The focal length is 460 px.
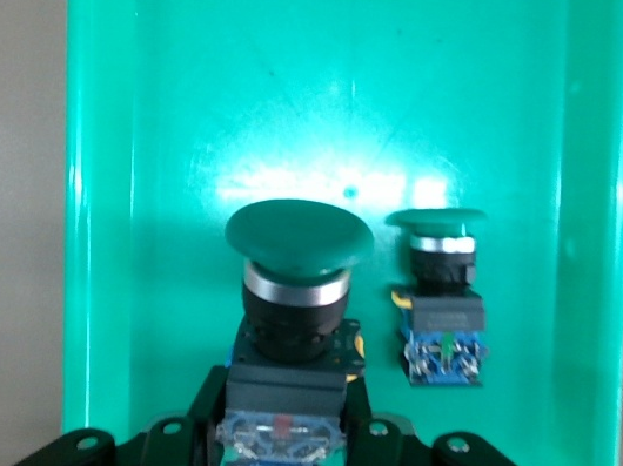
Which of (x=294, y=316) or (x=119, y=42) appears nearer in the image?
(x=294, y=316)

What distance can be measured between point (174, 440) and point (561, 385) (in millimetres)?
196

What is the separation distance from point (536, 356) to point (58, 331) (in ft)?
0.784

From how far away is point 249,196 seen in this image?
0.224 m

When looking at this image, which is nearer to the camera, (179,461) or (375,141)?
(179,461)

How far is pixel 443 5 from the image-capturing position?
222 millimetres

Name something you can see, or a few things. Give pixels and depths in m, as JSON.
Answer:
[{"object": "green-capped button", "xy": [290, 299], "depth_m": 0.120}, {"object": "green tray", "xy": [165, 100], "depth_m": 0.222}]

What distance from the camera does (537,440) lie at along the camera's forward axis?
229 mm

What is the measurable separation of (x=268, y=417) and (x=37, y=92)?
0.634ft

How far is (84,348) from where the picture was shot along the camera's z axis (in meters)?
0.203

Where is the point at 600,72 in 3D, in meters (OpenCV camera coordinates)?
(0.136, -0.076, 0.209)

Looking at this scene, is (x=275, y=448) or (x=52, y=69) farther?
(x=52, y=69)

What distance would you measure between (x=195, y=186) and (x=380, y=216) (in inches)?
3.62

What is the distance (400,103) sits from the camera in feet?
0.732

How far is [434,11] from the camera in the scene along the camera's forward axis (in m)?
0.222

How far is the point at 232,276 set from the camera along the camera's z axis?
0.226 meters

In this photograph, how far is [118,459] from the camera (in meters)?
0.113

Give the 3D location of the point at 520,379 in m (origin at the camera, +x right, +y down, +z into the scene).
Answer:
(0.106, 0.075, 0.229)
